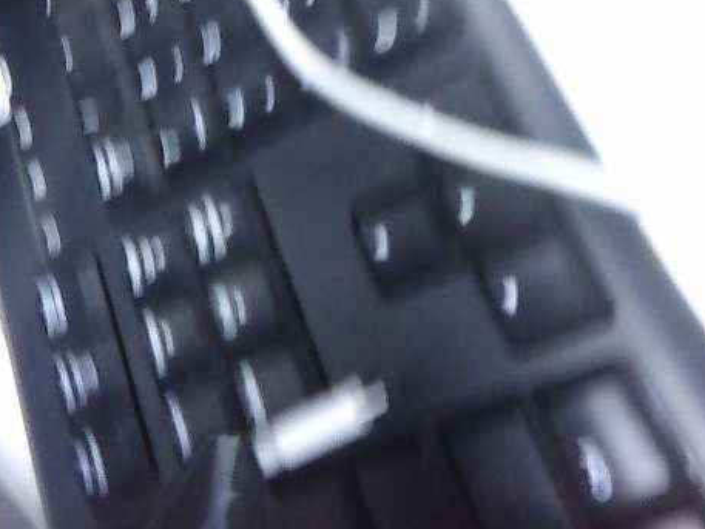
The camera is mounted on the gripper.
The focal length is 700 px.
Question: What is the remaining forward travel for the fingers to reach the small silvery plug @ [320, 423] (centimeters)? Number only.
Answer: 3.4

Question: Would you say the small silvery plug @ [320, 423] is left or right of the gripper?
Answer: right

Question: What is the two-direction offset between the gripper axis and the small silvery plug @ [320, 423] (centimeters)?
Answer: right 1.4 / down 3.5

